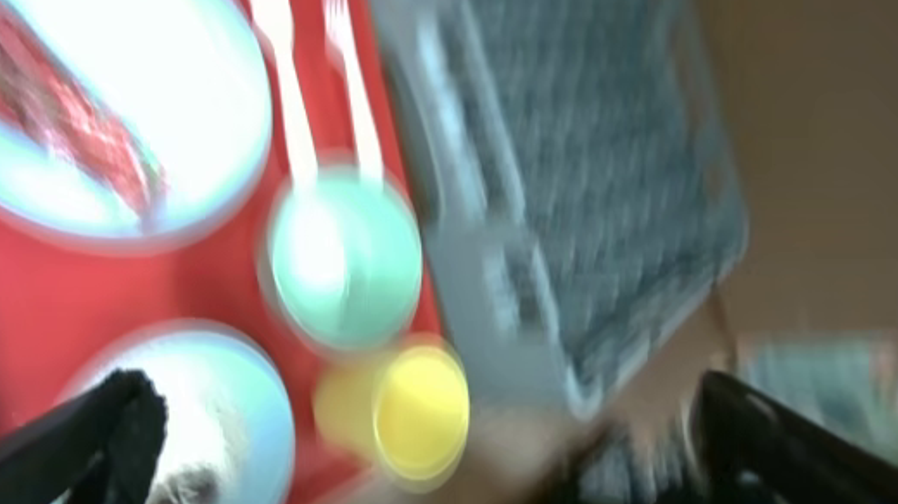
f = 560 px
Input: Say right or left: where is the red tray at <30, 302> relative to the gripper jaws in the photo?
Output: Left.
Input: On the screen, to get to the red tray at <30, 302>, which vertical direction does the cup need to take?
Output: Up.
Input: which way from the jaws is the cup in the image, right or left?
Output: Left.
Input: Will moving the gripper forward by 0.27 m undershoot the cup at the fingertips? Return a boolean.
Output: False
